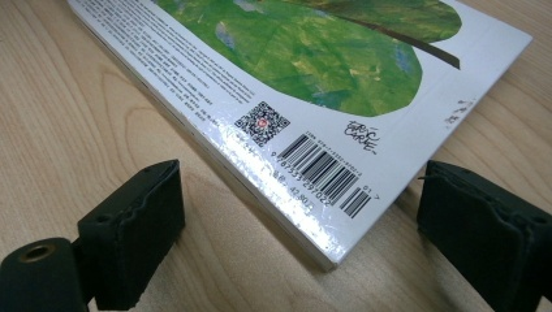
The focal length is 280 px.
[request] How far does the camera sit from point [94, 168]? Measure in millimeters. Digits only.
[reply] 108
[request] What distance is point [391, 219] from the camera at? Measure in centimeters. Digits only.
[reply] 9.9
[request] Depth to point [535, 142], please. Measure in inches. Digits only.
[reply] 4.4
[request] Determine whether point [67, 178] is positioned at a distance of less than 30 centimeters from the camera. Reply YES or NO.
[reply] YES
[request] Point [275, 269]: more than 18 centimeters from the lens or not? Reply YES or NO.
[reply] NO
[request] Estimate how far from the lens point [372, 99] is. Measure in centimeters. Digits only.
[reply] 10.9
